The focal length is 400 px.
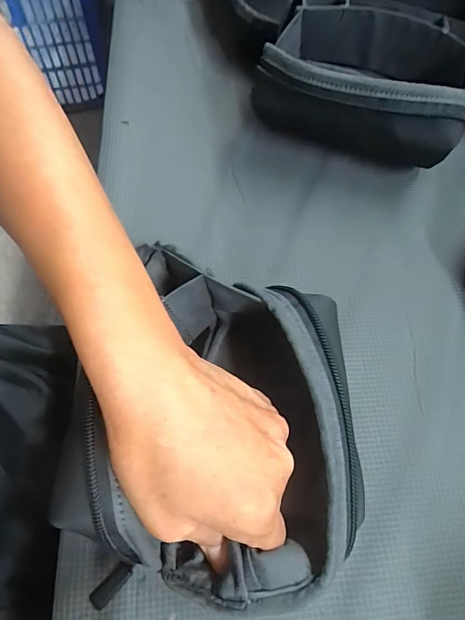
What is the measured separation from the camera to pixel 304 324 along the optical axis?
0.195 meters

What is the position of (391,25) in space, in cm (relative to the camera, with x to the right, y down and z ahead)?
(12.2, -21.7, 32.3)

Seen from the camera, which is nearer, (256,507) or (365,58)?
(256,507)

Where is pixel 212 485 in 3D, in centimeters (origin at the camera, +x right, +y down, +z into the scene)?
(-0.8, 6.7, 14.9)

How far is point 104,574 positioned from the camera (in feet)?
0.714

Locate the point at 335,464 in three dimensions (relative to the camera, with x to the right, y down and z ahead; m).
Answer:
(0.044, 0.066, 0.170)

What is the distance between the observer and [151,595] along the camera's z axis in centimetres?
21.5

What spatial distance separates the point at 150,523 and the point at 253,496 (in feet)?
0.140

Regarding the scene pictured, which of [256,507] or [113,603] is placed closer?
[256,507]

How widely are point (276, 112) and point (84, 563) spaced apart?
0.362 meters

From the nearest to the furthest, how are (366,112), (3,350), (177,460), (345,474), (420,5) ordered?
1. (177,460)
2. (345,474)
3. (366,112)
4. (420,5)
5. (3,350)

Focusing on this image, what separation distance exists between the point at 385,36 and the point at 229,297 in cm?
25.8

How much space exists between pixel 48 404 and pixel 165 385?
25.3 cm

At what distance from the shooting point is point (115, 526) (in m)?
0.164

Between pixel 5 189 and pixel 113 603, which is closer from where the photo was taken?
pixel 5 189

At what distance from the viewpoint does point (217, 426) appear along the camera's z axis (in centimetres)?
15.9

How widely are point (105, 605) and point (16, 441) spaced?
7.46 inches

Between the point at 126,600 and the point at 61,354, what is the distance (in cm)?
24.6

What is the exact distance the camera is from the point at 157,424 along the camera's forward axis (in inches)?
5.93

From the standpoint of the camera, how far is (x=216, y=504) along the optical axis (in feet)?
0.485

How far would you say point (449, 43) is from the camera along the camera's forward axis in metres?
0.314

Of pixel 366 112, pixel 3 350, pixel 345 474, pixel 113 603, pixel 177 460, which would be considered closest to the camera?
pixel 177 460

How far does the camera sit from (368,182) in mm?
367
